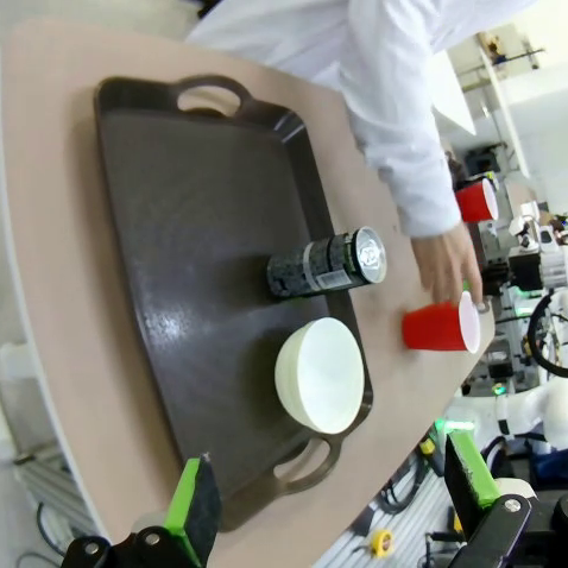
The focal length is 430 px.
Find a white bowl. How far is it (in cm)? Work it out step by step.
Pixel: (322, 373)
Edge pixels: (319, 319), (319, 433)
Apparent size = 433 - 319 = 114 px
Physical size ~ 10.7 cm
Distance = focal length * physical size / apparent size = 430 * 10.7 / 114 = 40.4 cm
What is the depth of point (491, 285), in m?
0.832
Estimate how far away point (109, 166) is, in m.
0.309
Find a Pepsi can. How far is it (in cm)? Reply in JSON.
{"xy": [329, 263], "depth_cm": 37.5}
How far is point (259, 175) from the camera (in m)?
0.458
